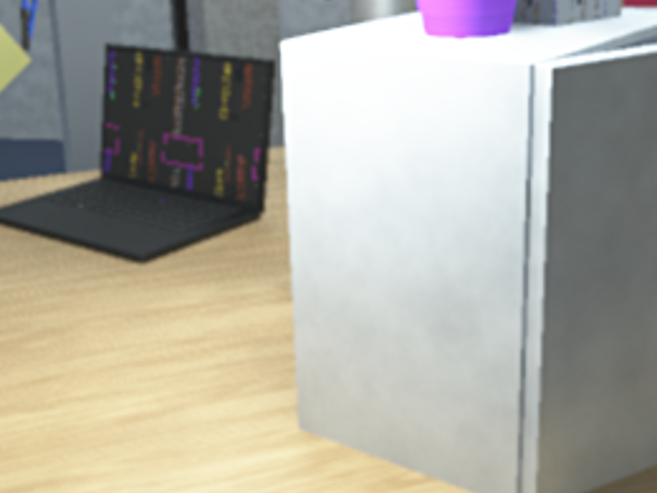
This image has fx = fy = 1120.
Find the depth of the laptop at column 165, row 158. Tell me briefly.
Around 1.50 meters.

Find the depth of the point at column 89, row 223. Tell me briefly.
Around 1.38 meters.

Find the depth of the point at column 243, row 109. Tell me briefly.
Around 1.41 meters.

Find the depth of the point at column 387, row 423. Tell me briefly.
Around 0.82 meters.

